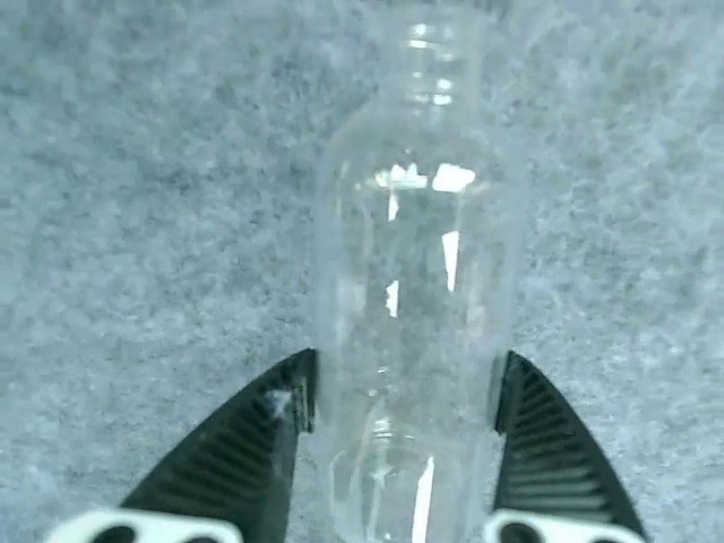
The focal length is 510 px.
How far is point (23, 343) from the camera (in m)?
0.15
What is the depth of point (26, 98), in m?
0.12
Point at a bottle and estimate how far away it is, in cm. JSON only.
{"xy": [421, 187], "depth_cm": 11.5}
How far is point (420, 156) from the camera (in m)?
0.11
